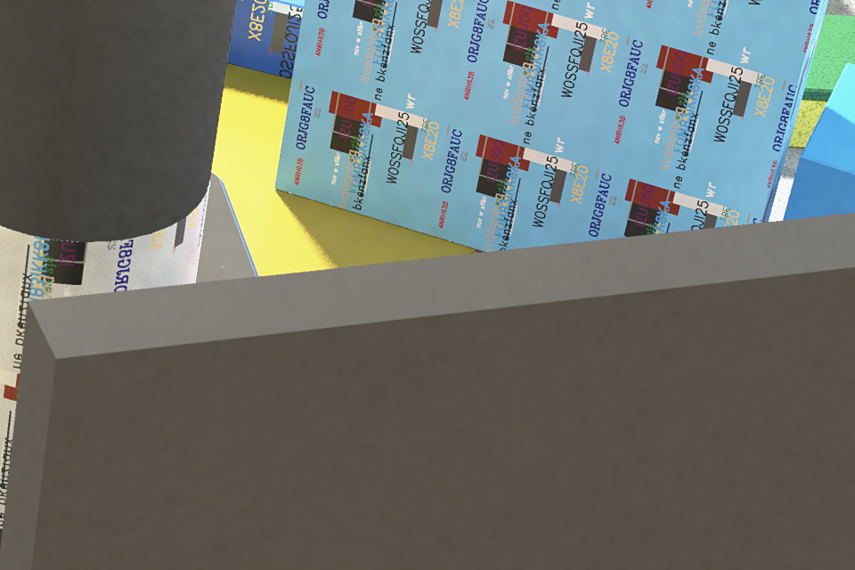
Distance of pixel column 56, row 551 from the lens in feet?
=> 2 ft
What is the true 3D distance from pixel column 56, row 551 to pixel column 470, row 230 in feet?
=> 2 ft
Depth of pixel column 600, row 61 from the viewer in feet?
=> 4 ft
